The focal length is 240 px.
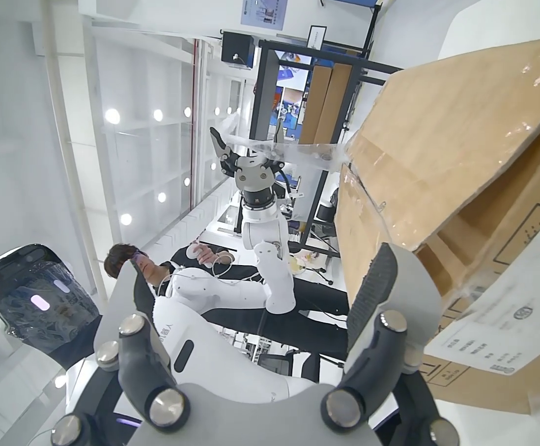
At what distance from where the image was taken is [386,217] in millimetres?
175

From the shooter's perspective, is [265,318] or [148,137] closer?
[265,318]

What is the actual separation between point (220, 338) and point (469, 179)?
541mm

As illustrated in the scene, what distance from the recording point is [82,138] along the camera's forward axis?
3.786 m

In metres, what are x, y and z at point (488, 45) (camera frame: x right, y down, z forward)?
(0.359, -0.292, 0.366)

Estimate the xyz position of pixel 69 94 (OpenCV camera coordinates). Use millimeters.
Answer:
(-3136, -2001, 3549)

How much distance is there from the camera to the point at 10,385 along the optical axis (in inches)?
103.33

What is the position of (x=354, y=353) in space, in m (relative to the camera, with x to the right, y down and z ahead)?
(0.027, 0.042, 0.074)

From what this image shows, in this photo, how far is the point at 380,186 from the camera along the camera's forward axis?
21.3cm

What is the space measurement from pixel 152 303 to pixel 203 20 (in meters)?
5.154

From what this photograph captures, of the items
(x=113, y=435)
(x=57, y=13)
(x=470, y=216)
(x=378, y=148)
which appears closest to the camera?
(x=113, y=435)

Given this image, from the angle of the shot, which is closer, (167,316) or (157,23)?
(167,316)

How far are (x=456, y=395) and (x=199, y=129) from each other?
21.021 ft

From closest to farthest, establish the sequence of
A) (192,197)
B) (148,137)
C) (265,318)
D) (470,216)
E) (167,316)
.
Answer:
(470,216), (167,316), (265,318), (148,137), (192,197)

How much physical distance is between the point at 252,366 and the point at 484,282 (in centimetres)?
51.6

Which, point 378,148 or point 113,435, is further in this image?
point 378,148

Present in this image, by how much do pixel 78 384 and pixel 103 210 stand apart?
179.57 inches

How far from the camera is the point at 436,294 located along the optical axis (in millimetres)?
76

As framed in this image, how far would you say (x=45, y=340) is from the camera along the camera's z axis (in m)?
0.415

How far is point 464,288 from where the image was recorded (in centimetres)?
12.7

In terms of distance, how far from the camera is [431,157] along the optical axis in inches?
6.16

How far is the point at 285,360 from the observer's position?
4.987 feet

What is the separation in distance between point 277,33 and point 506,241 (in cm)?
508.8
